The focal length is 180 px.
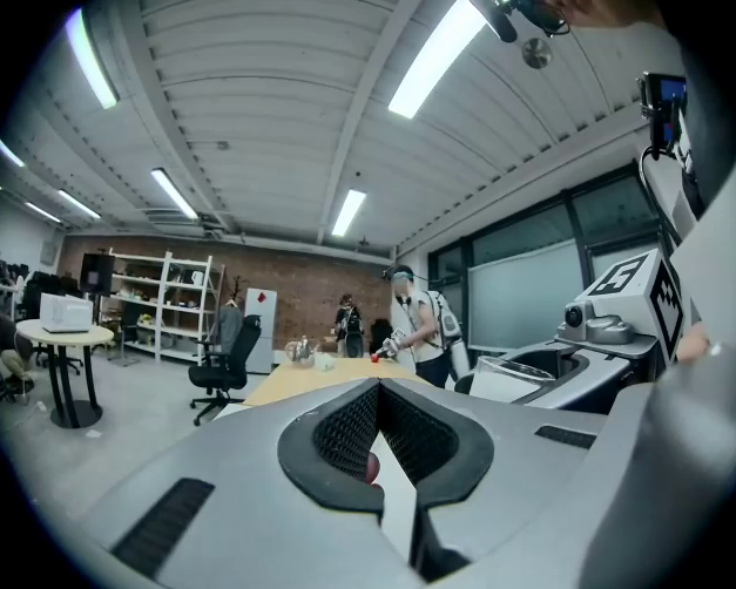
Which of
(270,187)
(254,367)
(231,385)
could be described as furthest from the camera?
(254,367)

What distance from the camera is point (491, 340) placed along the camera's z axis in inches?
86.33

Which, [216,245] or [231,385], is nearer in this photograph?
[231,385]

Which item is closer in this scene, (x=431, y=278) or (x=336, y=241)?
(x=431, y=278)

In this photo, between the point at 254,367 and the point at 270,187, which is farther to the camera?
the point at 254,367

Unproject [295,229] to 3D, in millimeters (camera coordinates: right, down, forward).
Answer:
(-1541, -1364, 3483)

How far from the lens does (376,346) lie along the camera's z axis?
387.2 cm

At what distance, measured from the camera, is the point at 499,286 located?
7.015ft

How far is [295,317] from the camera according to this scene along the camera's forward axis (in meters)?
3.629

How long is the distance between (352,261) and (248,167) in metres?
2.837

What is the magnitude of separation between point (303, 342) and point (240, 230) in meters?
3.581

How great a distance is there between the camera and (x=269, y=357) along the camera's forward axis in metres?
2.851

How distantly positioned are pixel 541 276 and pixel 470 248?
1.297 metres

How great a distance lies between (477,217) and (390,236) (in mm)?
1842

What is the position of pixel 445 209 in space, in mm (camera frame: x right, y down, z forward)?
(1213, -1348, 2488)

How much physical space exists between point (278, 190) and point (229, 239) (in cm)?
174.5

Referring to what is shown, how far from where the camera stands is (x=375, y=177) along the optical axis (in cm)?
199.4

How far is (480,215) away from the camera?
2083 mm

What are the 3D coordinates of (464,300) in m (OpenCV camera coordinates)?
(1.522, 0.108, 2.591)

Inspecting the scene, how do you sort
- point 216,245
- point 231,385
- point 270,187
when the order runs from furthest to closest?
point 216,245, point 270,187, point 231,385

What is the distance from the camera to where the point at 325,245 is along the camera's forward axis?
13.252 feet

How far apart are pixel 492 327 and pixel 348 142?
2866 mm

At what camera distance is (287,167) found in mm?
1808
